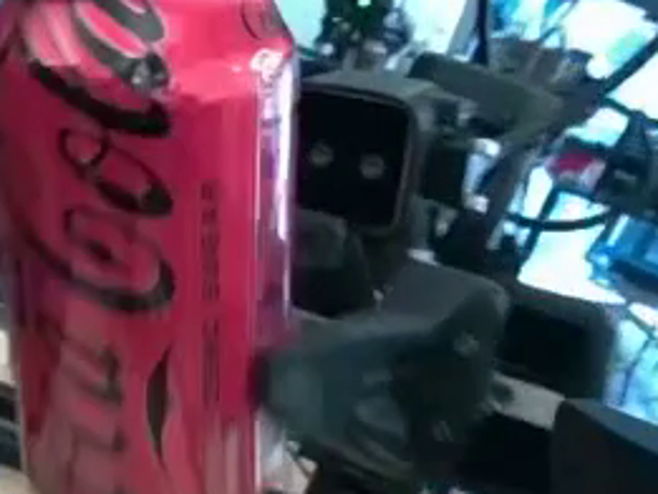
more distant: the surface at <452, 449> or the surface at <613, 142> ... surface at <613, 142>
distance to the surface at <505, 228> minus distance to the surface at <114, 447> (millimeters) ... 164
the surface at <507, 225> depth (from camera) (millimeters) ... 329
distance camera to the surface at <213, 258> (millimeters) ... 157
the surface at <505, 228> to the surface at <452, 449> straight line (millimeters) ... 128
